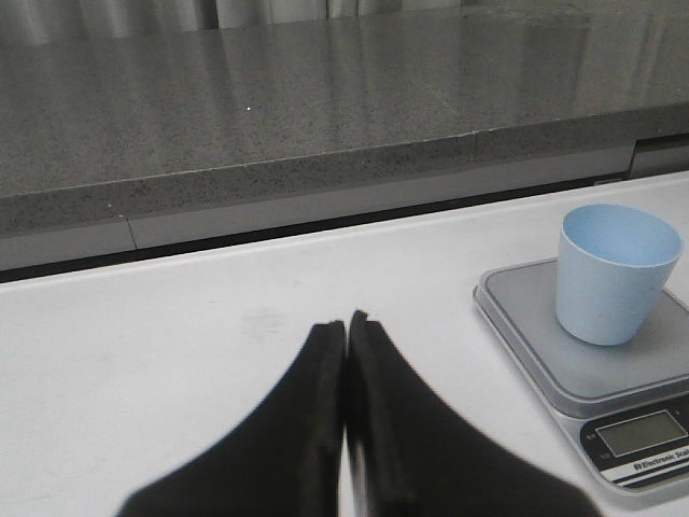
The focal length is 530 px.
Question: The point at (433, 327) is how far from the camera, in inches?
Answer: 18.1 inches

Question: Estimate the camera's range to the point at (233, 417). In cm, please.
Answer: 39.3 centimeters

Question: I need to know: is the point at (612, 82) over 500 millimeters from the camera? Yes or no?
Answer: yes

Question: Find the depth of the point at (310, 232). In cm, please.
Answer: 60.0 centimeters

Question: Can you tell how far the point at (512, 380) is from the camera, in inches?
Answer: 16.1 inches

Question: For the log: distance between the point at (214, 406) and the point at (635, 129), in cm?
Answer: 54.0 centimeters

